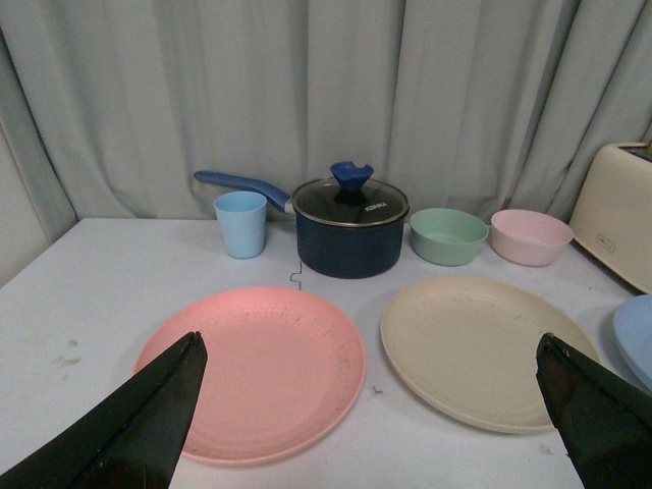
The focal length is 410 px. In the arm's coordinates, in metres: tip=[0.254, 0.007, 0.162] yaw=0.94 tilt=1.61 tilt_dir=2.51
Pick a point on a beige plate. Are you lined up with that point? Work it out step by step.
Beige plate: pixel (460, 335)
Where the gripper would land if it went straight down: below the image
Offset right in the image ~ 0.156 m
Offset up in the image ~ 0.290 m
Image right, in the arm's axes = (cos(yaw), sin(yaw)) = (cos(0.94), sin(0.94)) = (0.590, 0.808)
Image up, in the arm's axes = (-sin(yaw), cos(yaw)) = (-0.808, 0.590)
Move = offset right * image right + offset up * image up = 0.156 * (0.590, 0.808) + 0.290 * (-0.808, 0.590) = (-0.142, 0.297) m
New position = tip + move = (0.254, 0.007) + (-0.142, 0.297) = (0.112, 0.304) m
Distance to move = sqrt((-0.142)**2 + 0.297**2) = 0.329 m
Lined up (within 0.02 m)? 0.329 >= 0.02, so no
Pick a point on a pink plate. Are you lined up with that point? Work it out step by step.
Pink plate: pixel (283, 376)
Where the gripper would land if it went straight down: below the image
Offset right in the image ~ -0.043 m
Offset up in the image ~ 0.228 m
Image right, in the arm's axes = (cos(yaw), sin(yaw)) = (cos(0.94), sin(0.94)) = (0.590, 0.808)
Image up, in the arm's axes = (-sin(yaw), cos(yaw)) = (-0.808, 0.590)
Move = offset right * image right + offset up * image up = -0.043 * (0.590, 0.808) + 0.228 * (-0.808, 0.590) = (-0.210, 0.100) m
New position = tip + move = (0.254, 0.007) + (-0.210, 0.100) = (0.044, 0.107) m
Distance to move = sqrt((-0.210)**2 + 0.100**2) = 0.233 m
Lined up (within 0.02 m)? 0.233 >= 0.02, so no
